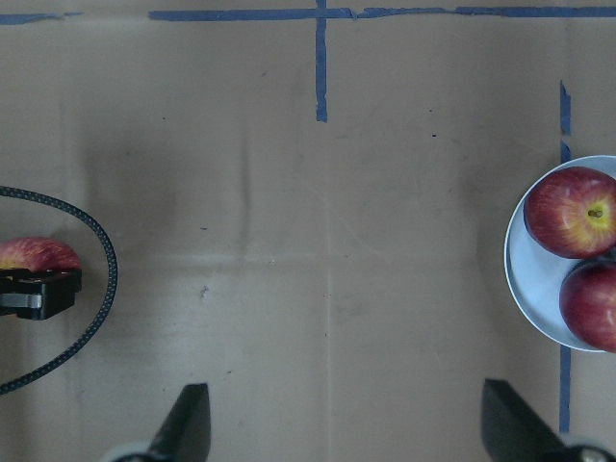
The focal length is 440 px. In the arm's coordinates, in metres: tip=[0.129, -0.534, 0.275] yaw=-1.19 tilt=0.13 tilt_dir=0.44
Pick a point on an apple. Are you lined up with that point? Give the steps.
Apple: at (570, 207)
Going straight down, the gripper lands at: (326, 303)
Gap right in the image ≈ 0.197 m
Gap up in the image ≈ 0.083 m
Image right, in the arm's axes = (cos(yaw), sin(yaw)) = (cos(-1.19), sin(-1.19)) = (0.372, -0.928)
Image up, in the arm's axes = (-sin(yaw), cos(yaw)) = (0.928, 0.372)
Move = gap right × image right + gap up × image up = 0.197 × (0.372, -0.928) + 0.083 × (0.928, 0.372) = (0.150, -0.152) m
Goal = tip + move = (0.129, -0.534) + (0.150, -0.152) = (0.279, -0.686) m
Distance to move = √(0.150² + (-0.152)²) = 0.214 m
Lined up (within 0.02 m)? 0.214 ≥ 0.02, so no
